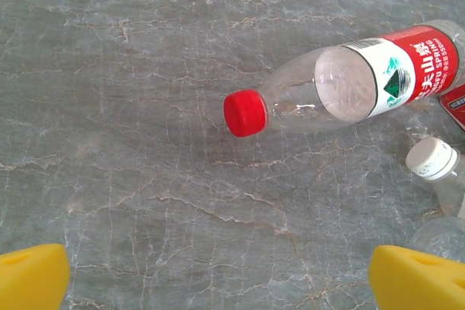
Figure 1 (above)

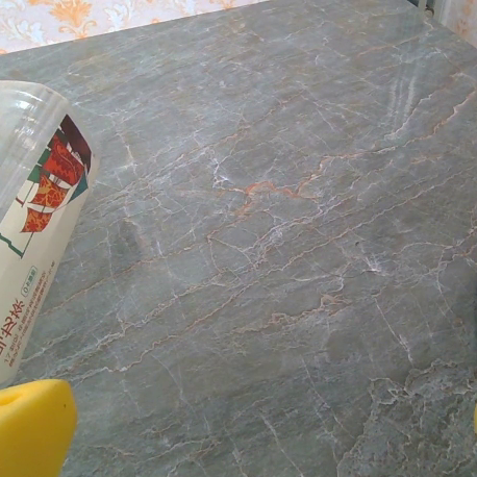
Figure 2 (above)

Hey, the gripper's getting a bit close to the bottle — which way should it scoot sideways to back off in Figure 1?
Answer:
left
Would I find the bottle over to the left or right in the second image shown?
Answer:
left
